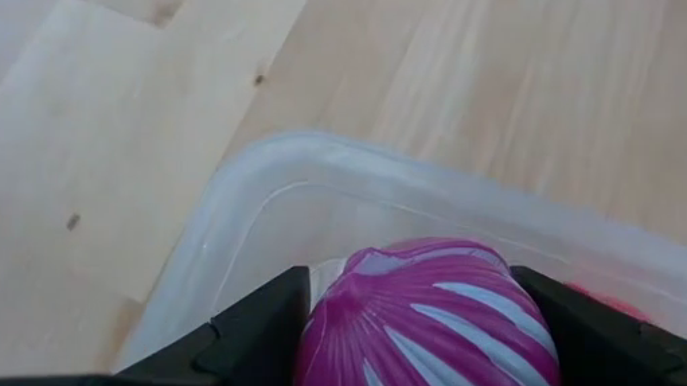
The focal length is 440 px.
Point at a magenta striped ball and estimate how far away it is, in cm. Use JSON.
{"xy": [430, 375], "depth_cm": 7.3}
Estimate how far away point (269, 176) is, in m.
0.159
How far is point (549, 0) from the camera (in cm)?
18.1
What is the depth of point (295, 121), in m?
0.165
